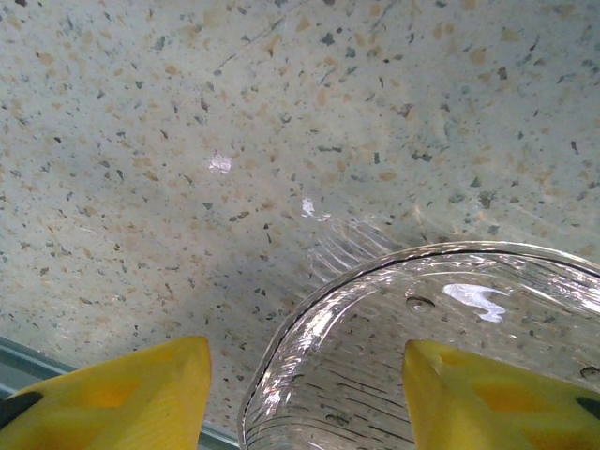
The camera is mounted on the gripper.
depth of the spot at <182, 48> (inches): 3.6
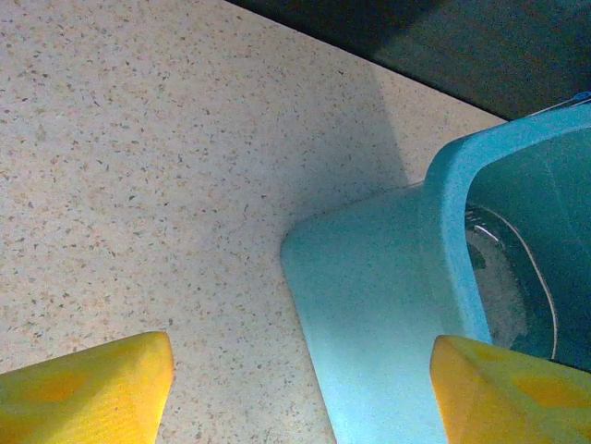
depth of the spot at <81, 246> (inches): 9.1
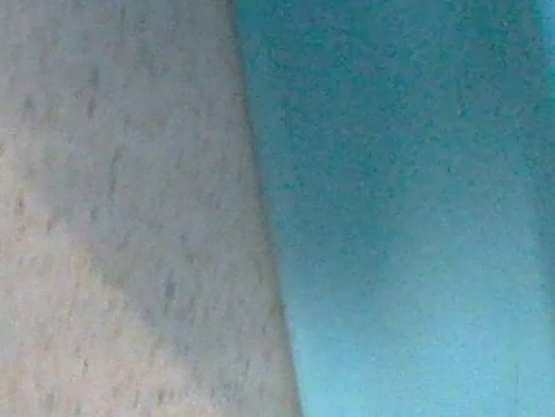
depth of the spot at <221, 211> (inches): 11.6
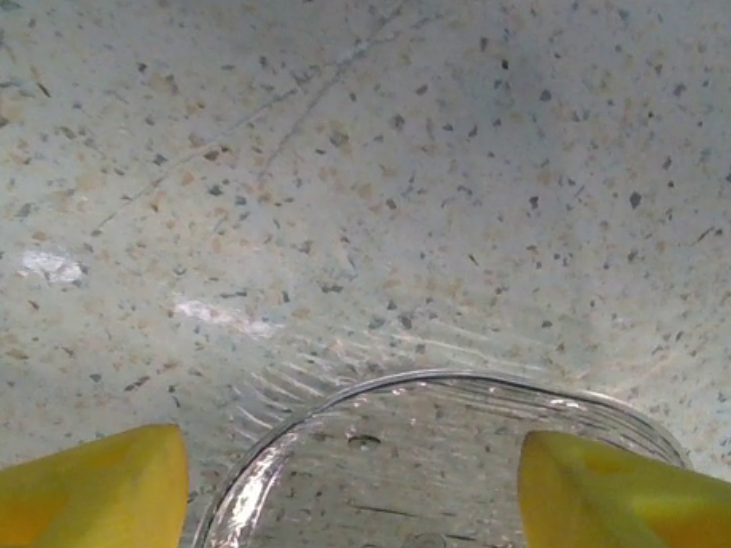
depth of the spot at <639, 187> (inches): 6.3
